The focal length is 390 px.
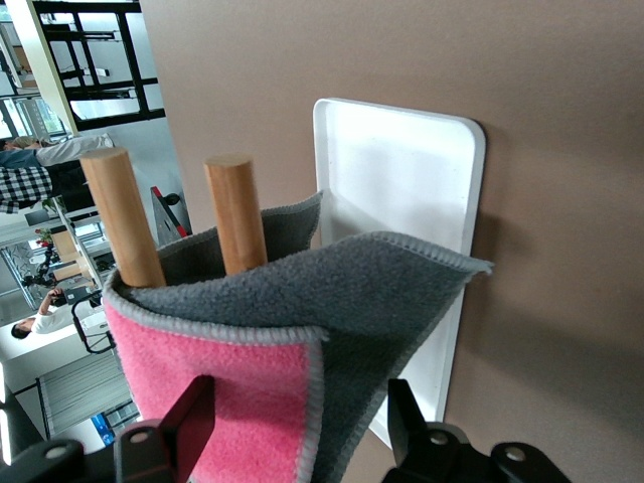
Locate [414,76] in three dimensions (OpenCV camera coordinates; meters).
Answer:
(0.040, -0.076, 0.174)

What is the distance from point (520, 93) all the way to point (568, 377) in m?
0.120

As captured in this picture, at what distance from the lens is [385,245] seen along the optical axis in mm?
134

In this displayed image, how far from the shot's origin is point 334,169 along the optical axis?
23.8 cm

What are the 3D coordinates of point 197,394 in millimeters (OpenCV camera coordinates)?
(-45, 53, 138)

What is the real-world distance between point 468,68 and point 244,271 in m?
0.117

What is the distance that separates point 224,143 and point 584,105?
0.290 metres

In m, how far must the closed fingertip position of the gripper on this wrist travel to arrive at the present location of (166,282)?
0.075

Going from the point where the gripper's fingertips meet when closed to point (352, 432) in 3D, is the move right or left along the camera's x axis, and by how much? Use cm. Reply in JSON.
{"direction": "right", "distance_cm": 2.1}

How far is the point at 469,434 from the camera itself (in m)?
0.230

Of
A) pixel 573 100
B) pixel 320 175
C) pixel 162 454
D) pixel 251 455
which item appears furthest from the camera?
pixel 320 175

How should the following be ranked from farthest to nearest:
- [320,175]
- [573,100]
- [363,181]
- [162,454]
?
1. [320,175]
2. [363,181]
3. [573,100]
4. [162,454]

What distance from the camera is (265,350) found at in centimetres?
13.1

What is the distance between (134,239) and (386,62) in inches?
5.35

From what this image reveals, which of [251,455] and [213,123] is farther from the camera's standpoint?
[213,123]

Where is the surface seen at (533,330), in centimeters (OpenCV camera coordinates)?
(9.2, 3.8, 17.2)

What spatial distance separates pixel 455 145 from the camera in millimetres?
166

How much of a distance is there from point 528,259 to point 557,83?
0.224 ft

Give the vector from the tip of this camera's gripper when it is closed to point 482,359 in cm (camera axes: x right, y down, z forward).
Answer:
(9.2, -0.3, 3.7)

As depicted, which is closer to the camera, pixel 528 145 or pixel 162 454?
pixel 162 454

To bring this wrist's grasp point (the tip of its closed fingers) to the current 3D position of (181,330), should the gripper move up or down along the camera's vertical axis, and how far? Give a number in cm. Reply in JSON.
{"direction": "up", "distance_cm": 3.3}

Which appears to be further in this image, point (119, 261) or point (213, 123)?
point (213, 123)

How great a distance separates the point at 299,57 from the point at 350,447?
0.209 meters

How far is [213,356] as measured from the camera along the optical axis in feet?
0.449

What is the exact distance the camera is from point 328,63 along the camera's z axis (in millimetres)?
214

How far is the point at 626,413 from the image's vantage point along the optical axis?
0.152 meters

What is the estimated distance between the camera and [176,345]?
139 millimetres
